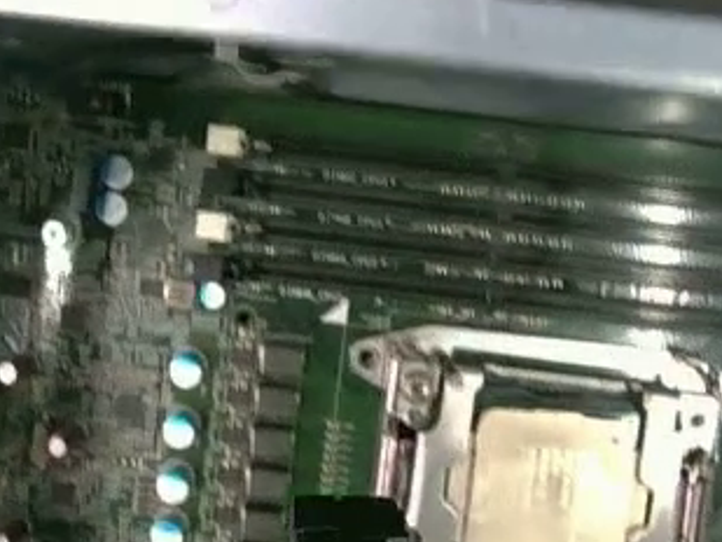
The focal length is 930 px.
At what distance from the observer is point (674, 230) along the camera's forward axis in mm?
240

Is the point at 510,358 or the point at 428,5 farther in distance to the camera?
the point at 510,358

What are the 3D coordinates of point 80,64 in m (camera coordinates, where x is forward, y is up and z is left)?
(0.213, 0.049, 0.067)

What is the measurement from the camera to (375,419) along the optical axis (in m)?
0.241

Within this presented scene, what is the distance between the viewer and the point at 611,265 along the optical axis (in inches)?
9.46

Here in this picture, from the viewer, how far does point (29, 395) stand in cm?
23.5

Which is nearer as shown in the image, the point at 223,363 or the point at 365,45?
the point at 365,45

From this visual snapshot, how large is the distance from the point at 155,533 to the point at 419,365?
7.8 centimetres

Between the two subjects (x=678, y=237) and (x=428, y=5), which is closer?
(x=428, y=5)

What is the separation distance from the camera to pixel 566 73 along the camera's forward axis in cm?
8.6

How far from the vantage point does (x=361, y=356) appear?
0.786ft

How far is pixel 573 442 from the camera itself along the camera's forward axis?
0.238m

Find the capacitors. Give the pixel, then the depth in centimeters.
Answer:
(183,428), 23.1 centimeters

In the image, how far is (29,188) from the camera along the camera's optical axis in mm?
230

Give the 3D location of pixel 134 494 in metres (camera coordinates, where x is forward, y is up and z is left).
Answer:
(0.240, -0.057, 0.058)

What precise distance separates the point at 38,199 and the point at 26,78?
0.031 m

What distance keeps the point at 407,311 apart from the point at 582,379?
0.154 feet
